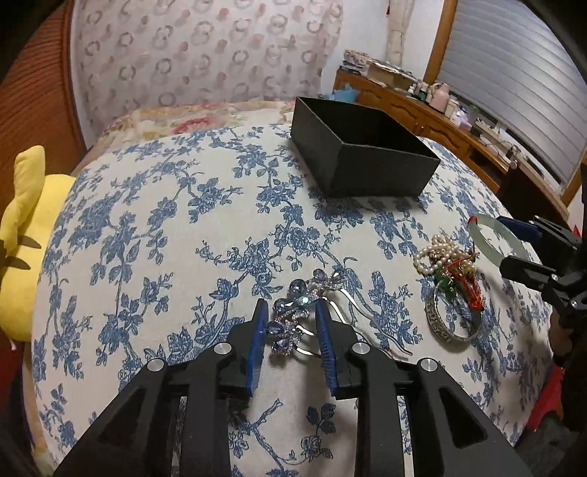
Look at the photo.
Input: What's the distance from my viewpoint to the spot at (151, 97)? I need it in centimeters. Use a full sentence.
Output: Measured from the camera, the spot at (151, 97) is 130.1 cm away.
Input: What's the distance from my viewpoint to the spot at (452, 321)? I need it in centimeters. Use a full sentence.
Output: Measured from the camera, the spot at (452, 321) is 14.2 cm away.
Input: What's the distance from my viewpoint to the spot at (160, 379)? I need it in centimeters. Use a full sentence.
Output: Measured from the camera, the spot at (160, 379) is 5.6 cm away.
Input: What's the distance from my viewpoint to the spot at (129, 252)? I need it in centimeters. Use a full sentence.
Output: Measured from the camera, the spot at (129, 252) is 13.7 cm away.
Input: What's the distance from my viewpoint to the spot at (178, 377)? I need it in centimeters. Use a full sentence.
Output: Measured from the camera, the spot at (178, 377) is 6.2 cm away.
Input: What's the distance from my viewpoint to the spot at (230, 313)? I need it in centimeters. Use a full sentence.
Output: Measured from the camera, the spot at (230, 313) is 12.6 cm away.
